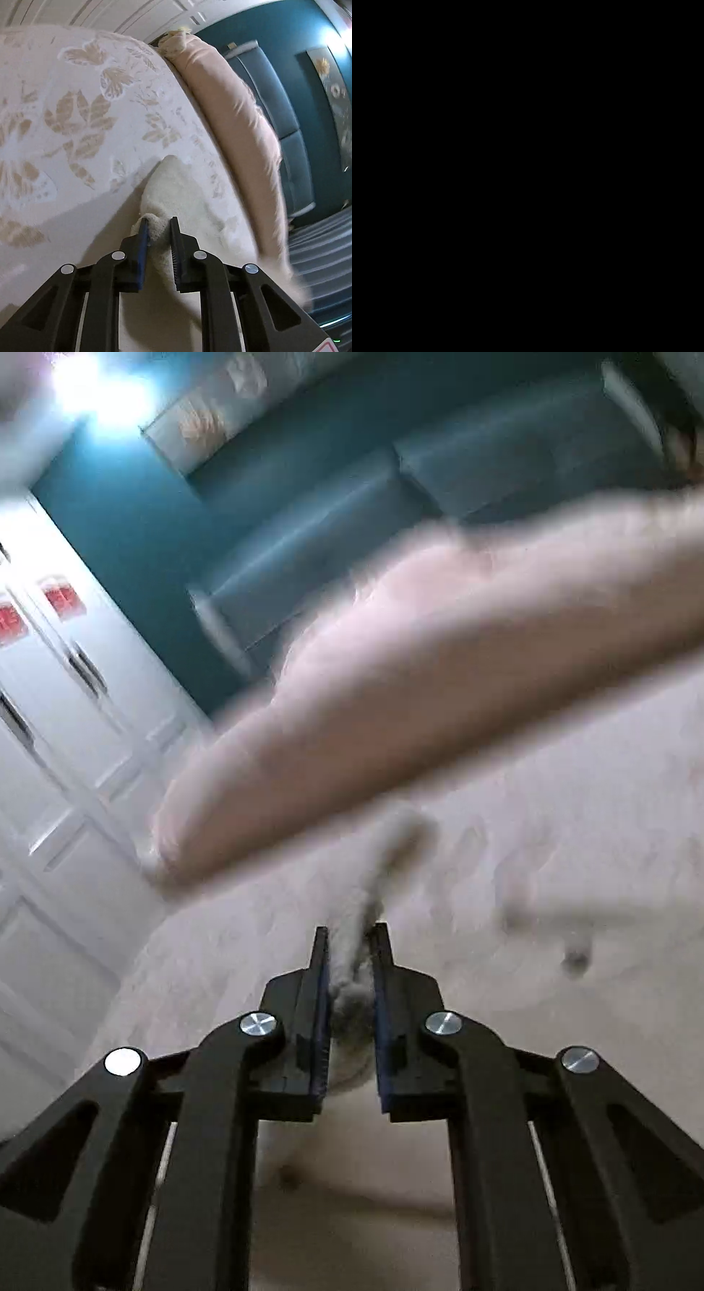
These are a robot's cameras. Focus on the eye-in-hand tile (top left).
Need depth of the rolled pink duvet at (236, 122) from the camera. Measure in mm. It's roughly 552mm from the lens.
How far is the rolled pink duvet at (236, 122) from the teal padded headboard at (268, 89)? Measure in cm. I'd say 120.6cm.
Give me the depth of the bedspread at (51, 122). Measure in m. I'd say 0.132m.
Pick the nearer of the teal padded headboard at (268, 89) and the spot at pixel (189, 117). The spot at pixel (189, 117) is the nearer one.
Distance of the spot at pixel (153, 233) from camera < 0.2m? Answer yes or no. Yes
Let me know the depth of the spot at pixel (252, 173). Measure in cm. The spot at pixel (252, 173) sits about 61.6cm away.
